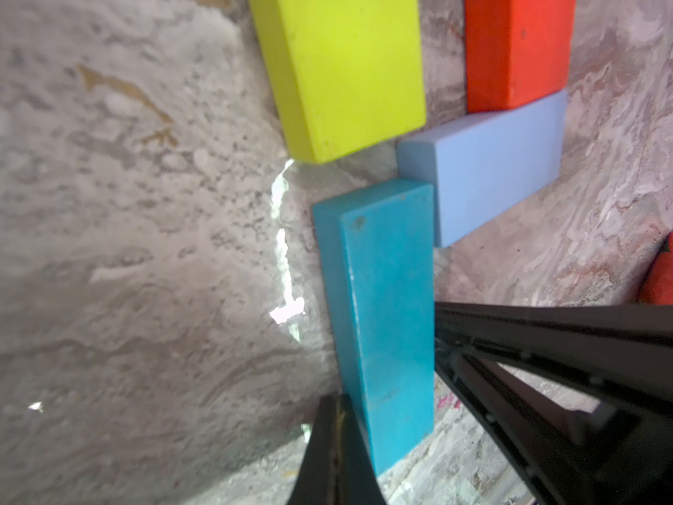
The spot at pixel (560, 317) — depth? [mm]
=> 85 millimetres
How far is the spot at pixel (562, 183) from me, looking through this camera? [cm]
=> 13.7 centimetres
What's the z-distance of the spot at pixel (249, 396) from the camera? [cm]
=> 8.0 centimetres
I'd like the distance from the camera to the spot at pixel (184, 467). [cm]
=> 7.6 centimetres
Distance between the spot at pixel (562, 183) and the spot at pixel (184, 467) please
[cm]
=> 18.3 centimetres
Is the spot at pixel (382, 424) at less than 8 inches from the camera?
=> Yes
